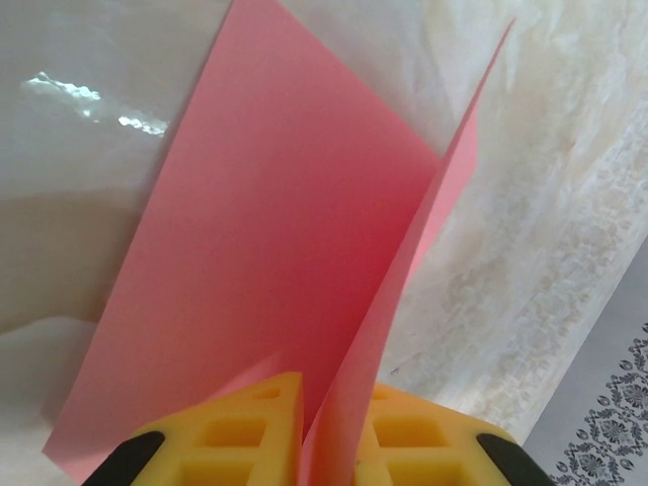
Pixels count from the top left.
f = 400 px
<question>Before approaching the thin pink-red paper sheet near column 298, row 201, how far must I move horizontally and vertically to be lined up, in mm? Format: JSON Use signs: + is right and down.</question>
<answer>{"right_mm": -6, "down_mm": -40}</answer>
<question>How far does the hand have to reach forward to get level with the thin pink-red paper sheet, in mm? Format: JSON</question>
<answer>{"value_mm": 21}</answer>
